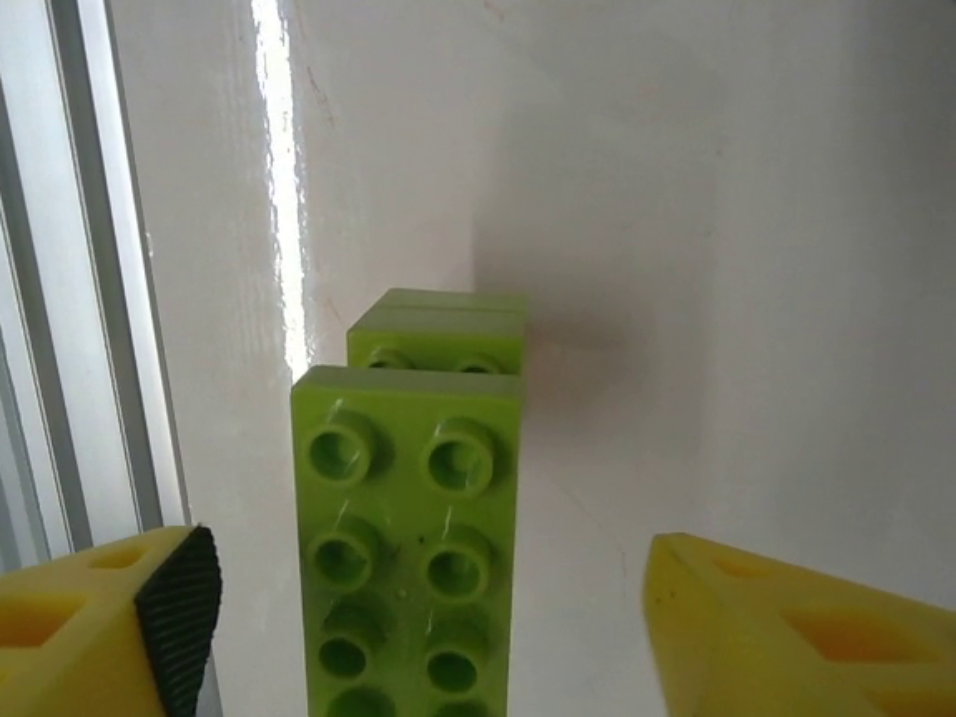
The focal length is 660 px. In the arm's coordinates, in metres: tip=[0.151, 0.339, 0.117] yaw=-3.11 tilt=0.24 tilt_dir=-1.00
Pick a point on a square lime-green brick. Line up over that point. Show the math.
Square lime-green brick: at (403, 451)
Where the gripper would land: (430, 559)
Gap right in the picture: about -0.004 m
Gap up in the picture: about 0.016 m
Picture right, in the arm's axes = (cos(yaw), sin(yaw)) = (cos(-3.11), sin(-3.11)) = (-1.000, -0.032)
Picture up, in the arm's axes = (-sin(yaw), cos(yaw)) = (0.032, -1.000)
Move = gap right * picture right + gap up * picture up = -0.004 * (-1.000, -0.032) + 0.016 * (0.032, -1.000) = (0.005, -0.016) m
Goal = tip + move = (0.151, 0.339) + (0.005, -0.016) = (0.156, 0.323) m
Length of the move = sqrt(0.005^2 + (-0.016)^2) = 0.017 m
Already lined up (within 0.02 m)? 0.017 < 0.02, so yes
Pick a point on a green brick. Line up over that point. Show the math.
Green brick: at (408, 338)
Where the gripper would land: (430, 559)
Gap right in the picture: about -0.008 m
Gap up in the picture: about 0.024 m
Picture right, in the arm's axes = (cos(yaw), sin(yaw)) = (cos(-3.11), sin(-3.11)) = (-1.000, -0.032)
Picture up, in the arm's axes = (-sin(yaw), cos(yaw)) = (0.032, -1.000)
Move = gap right * picture right + gap up * picture up = -0.008 * (-1.000, -0.032) + 0.024 * (0.032, -1.000) = (0.009, -0.024) m
Goal = tip + move = (0.151, 0.339) + (0.009, -0.024) = (0.160, 0.315) m
Length of the move = sqrt(0.009^2 + (-0.024)^2) = 0.026 m
Already lined up (within 0.02 m)? 0.026 >= 0.02, so no
